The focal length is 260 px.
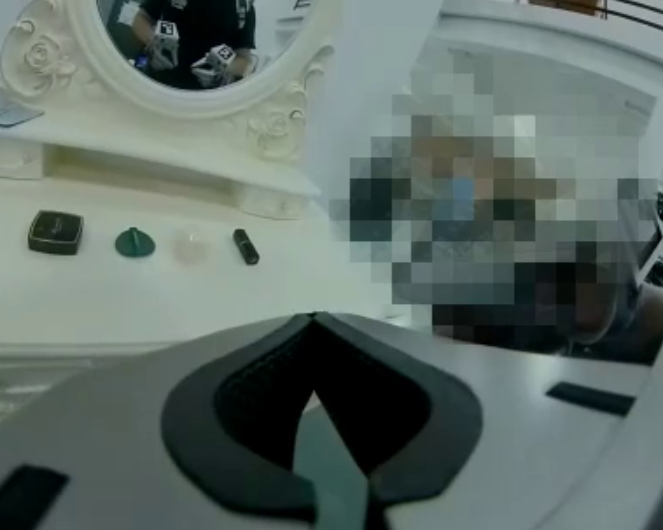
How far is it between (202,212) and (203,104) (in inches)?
8.78

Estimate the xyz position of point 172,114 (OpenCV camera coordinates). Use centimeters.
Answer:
(-31.2, -28.0, 40.1)

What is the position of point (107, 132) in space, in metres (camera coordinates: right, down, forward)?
(-0.400, -0.213, 0.331)

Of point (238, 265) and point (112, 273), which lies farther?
point (238, 265)

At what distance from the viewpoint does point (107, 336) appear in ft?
0.735

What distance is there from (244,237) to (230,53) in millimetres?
390

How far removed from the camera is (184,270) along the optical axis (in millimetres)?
345

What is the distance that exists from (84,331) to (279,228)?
0.416 meters

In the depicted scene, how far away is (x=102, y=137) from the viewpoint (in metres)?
0.308

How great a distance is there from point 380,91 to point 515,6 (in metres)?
2.466

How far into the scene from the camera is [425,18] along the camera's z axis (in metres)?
0.570

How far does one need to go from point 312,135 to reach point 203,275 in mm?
460

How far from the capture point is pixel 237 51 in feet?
1.338

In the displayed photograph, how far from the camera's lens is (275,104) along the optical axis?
0.507 meters

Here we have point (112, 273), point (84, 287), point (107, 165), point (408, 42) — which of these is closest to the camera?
point (84, 287)

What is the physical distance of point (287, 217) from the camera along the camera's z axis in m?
0.608

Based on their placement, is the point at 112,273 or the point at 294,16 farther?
the point at 294,16

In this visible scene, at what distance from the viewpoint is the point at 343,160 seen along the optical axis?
765mm

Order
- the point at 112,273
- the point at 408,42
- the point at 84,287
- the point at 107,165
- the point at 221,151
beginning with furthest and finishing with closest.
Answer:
the point at 408,42 > the point at 221,151 > the point at 107,165 > the point at 112,273 > the point at 84,287

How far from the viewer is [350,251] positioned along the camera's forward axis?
65.6cm

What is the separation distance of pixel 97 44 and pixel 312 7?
45.8 centimetres

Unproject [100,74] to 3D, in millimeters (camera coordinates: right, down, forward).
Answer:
(-404, -306, 276)
